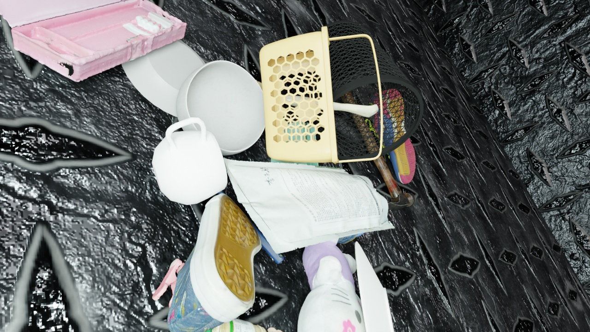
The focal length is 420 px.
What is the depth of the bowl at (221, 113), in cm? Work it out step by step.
Endpoints: (223, 60), (223, 155)
Physical span ~ 13.9 cm
Apparent span = 155 - 60 = 95 px
Depth = focal length * physical span / apparent span = 420 * 13.9 / 95 = 61.5 cm
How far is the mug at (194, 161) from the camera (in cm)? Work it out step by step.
Endpoints: (172, 124), (203, 201)
Physical span ~ 9.9 cm
Apparent span = sqrt((203 - 172)**2 + (201 - 124)**2) = 83 px
Depth = focal length * physical span / apparent span = 420 * 9.9 / 83 = 50.1 cm
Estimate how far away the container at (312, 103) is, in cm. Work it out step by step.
Endpoints: (323, 26), (323, 163)
Physical span ~ 20.0 cm
Apparent span = 163 - 26 = 137 px
Depth = focal length * physical span / apparent span = 420 * 20.0 / 137 = 61.3 cm
